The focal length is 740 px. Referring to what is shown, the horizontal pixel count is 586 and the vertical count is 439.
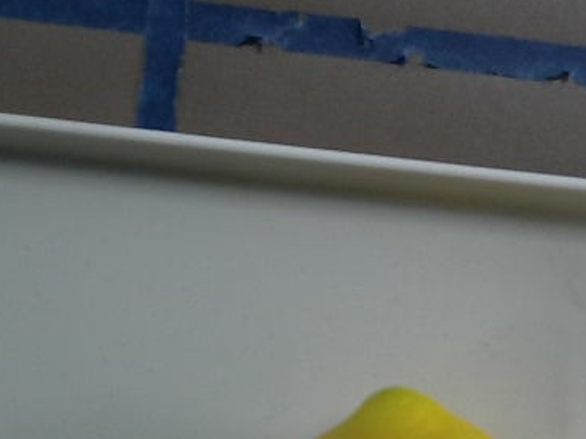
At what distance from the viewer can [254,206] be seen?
0.587 ft

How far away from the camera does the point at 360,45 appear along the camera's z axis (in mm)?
181

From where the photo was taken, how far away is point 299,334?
0.582ft

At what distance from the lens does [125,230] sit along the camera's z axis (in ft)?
0.594

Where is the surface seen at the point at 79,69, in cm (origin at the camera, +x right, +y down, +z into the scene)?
(-5.2, -3.7, 18.5)

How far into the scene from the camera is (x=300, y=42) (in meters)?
0.182

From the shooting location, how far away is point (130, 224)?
0.181 m

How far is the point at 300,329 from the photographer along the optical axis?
0.177 meters

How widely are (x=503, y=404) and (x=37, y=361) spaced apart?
0.111 meters

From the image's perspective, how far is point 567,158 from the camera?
0.578 feet

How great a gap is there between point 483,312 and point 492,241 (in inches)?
0.67

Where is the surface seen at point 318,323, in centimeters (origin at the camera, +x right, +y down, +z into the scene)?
(0.6, 2.5, 17.7)

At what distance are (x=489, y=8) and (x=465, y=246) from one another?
2.34 inches

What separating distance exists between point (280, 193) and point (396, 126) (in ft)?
0.108

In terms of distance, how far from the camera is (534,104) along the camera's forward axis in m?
0.177

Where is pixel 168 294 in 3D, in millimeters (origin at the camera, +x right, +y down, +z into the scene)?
(-30, 18, 180)

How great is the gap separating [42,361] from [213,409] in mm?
42

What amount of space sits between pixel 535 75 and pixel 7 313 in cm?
14.0
